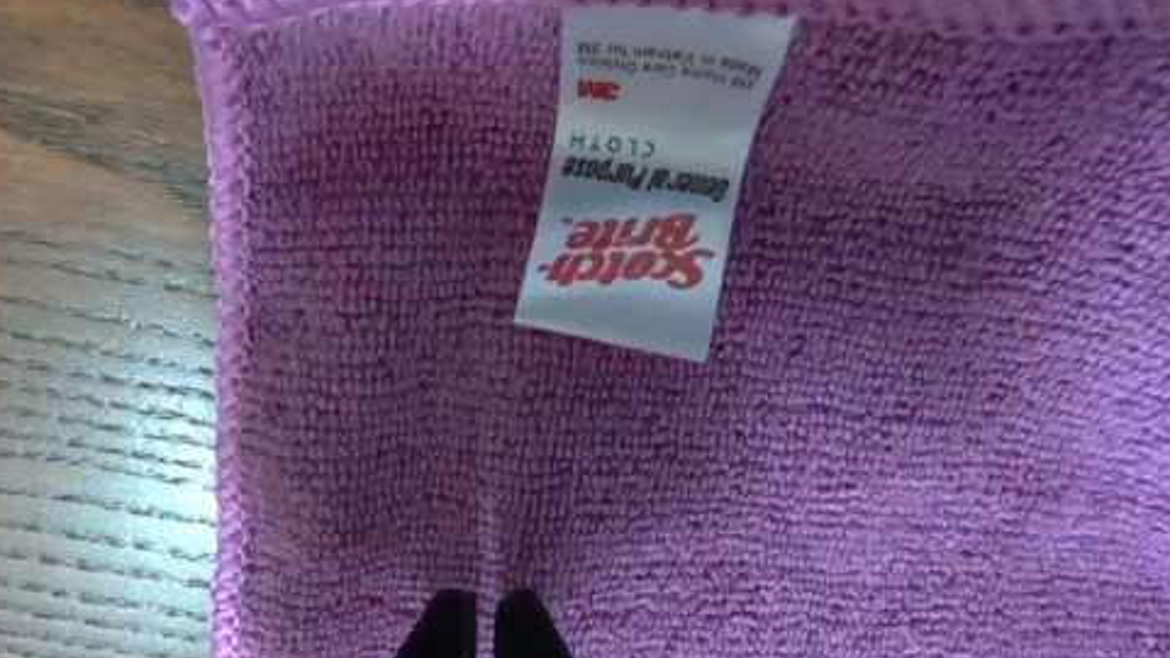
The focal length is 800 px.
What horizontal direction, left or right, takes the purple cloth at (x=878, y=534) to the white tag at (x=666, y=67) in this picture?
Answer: Left.
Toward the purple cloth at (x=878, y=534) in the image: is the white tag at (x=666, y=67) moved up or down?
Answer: Down.
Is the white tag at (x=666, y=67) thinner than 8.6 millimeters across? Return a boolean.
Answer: False
